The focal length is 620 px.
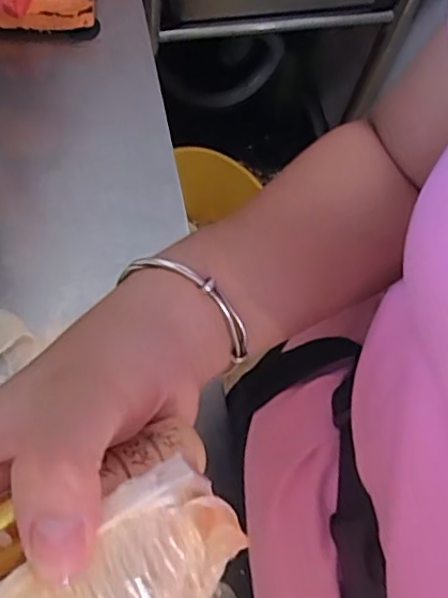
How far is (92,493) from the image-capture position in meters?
0.156

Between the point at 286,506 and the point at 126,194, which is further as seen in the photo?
the point at 126,194

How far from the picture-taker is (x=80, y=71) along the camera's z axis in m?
0.668

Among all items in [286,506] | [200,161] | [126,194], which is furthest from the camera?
[200,161]

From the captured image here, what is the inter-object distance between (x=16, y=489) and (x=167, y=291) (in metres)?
0.103

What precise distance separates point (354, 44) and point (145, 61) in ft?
2.580

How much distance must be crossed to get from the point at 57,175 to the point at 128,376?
0.463 meters

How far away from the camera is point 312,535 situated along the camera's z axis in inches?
12.94

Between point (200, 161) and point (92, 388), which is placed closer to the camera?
point (92, 388)

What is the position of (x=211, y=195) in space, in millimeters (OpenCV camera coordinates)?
(-26, -187, 1093)

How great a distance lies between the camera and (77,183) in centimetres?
60.4

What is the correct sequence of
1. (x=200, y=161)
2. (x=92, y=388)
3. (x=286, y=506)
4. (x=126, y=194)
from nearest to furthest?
(x=92, y=388)
(x=286, y=506)
(x=126, y=194)
(x=200, y=161)

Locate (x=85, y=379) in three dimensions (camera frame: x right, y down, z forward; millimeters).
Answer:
(-41, 23, 179)

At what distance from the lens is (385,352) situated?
290 mm

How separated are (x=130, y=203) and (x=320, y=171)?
0.305 metres

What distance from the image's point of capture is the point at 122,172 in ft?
2.020

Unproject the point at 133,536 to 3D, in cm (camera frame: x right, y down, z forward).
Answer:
(-2.4, 6.1, 16.6)

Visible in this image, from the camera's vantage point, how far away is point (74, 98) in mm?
653

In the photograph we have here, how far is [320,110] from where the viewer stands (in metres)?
1.451

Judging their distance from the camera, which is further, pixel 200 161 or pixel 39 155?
pixel 200 161

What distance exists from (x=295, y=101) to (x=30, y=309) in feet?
3.514

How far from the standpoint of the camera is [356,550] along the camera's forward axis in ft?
0.983
